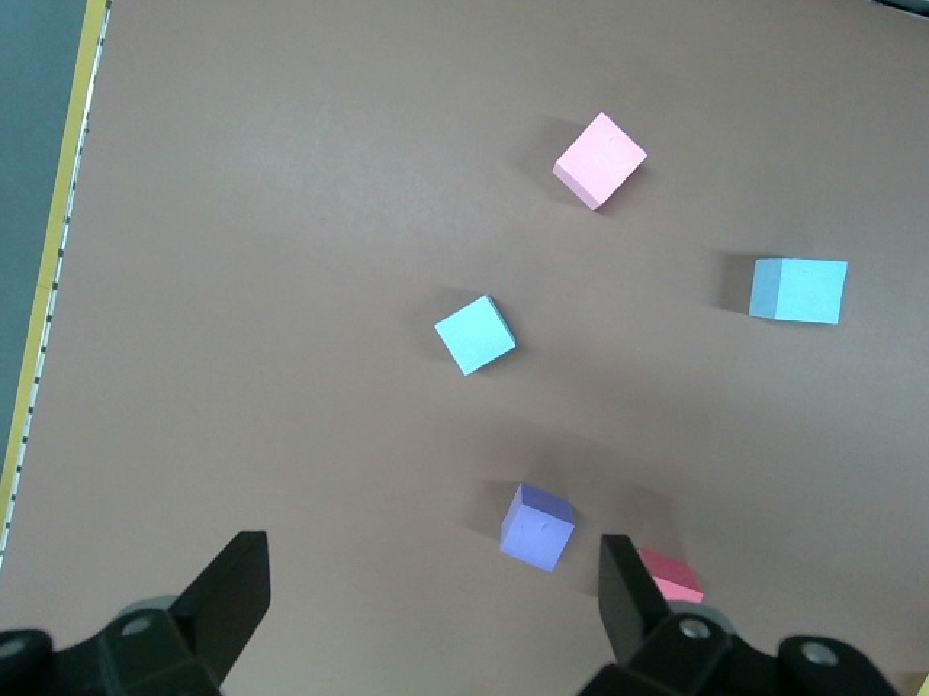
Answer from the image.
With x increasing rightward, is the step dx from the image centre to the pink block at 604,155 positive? Yes.
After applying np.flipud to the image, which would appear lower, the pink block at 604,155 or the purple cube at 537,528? The pink block.
